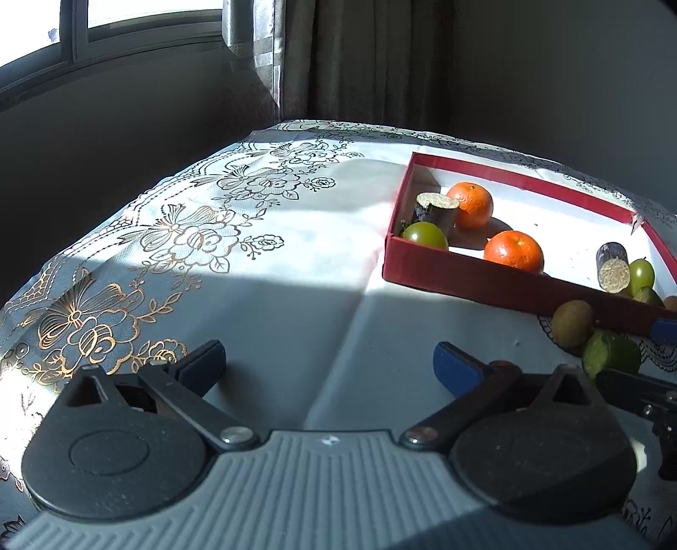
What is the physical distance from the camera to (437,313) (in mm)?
178

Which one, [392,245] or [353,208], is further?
[353,208]

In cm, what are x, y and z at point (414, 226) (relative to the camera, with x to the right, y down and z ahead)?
(5.2, -2.6, 19.1)

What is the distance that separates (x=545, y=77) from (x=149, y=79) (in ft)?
4.18

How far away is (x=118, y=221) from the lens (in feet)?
0.89

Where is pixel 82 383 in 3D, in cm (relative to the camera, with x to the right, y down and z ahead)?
(-7.7, 3.6, 7.0)

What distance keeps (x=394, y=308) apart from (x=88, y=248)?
0.881ft

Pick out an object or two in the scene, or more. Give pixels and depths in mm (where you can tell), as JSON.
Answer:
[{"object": "flowered tablecloth", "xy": [191, 237], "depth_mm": 237}, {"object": "chunk", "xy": [612, 353]}, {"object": "tray", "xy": [466, 279], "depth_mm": 176}]

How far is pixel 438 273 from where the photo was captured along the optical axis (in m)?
0.18

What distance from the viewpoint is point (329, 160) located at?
386 mm

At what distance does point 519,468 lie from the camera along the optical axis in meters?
0.04

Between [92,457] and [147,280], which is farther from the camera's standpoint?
[147,280]

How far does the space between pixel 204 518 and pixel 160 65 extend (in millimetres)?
778

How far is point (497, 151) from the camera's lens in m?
0.49

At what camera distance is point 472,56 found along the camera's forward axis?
0.93 meters

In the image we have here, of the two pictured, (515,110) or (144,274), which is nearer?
(144,274)

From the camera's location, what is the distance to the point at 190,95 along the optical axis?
1.967 ft

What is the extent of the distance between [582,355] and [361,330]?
13.9 cm
